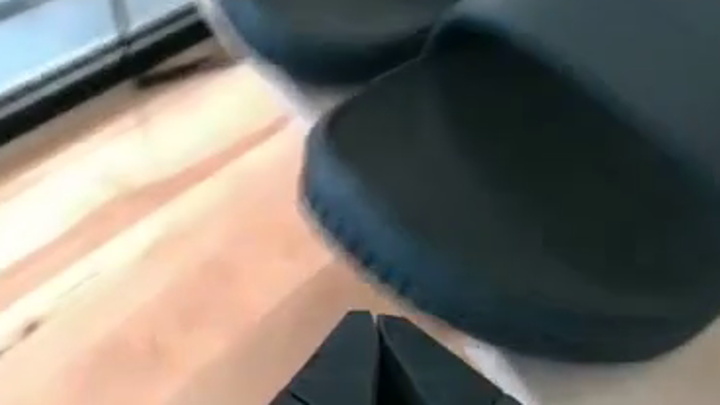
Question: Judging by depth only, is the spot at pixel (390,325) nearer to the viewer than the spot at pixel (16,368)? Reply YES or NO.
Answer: YES

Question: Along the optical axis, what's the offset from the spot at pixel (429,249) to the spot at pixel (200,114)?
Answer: 248 mm

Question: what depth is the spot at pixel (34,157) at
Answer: 354 mm

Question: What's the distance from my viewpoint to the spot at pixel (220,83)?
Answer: 410 mm

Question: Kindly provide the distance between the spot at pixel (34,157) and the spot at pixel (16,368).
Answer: 132 mm

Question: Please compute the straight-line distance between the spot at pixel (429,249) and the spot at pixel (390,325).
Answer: 46 mm

